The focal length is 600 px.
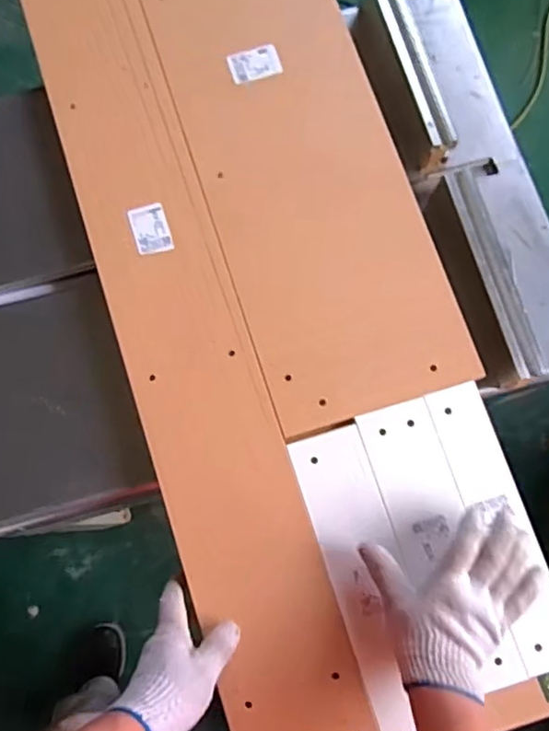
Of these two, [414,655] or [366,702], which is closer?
[414,655]

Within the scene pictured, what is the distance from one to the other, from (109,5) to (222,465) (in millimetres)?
566

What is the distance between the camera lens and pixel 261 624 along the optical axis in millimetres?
587

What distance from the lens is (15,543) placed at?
1224 millimetres

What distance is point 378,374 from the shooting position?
65.0 cm

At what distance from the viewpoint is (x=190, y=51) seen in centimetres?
74.4

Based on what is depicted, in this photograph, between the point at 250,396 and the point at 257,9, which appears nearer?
the point at 250,396

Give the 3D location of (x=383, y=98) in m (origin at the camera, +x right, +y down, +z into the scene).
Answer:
(0.133, -0.331, 0.788)

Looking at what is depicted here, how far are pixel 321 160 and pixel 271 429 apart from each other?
12.36 inches

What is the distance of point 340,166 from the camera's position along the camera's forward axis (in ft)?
2.295

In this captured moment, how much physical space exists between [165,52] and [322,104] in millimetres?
199

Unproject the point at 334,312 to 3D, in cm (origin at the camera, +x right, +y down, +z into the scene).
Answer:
(6.3, -5.4, 66.3)

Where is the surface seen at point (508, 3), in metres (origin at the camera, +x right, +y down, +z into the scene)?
(0.590, -0.913, 1.643)

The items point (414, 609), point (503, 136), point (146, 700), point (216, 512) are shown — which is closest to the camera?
point (146, 700)

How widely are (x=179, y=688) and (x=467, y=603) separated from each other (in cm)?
26.8

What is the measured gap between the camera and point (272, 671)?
0.578 metres

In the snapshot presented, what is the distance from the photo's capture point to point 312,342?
0.657m

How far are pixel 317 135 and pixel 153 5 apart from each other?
0.870ft

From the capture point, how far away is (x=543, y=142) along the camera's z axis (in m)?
1.603

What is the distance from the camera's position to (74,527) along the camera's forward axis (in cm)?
119.3

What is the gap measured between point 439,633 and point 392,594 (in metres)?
0.052

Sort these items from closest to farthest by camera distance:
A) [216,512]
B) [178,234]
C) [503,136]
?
1. [216,512]
2. [178,234]
3. [503,136]
